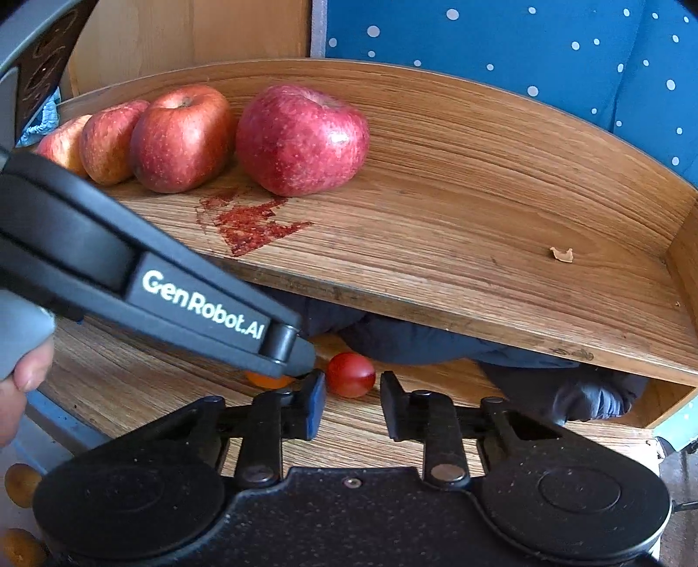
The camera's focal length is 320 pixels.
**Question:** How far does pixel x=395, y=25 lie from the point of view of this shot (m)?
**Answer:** 0.13

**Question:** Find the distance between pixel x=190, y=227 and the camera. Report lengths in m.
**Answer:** 0.15

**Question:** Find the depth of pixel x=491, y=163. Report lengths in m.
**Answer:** 0.17

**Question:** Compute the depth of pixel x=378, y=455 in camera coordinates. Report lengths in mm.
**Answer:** 147

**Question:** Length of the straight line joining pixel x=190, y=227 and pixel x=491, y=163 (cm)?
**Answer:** 17

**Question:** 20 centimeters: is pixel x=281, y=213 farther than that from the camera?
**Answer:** no

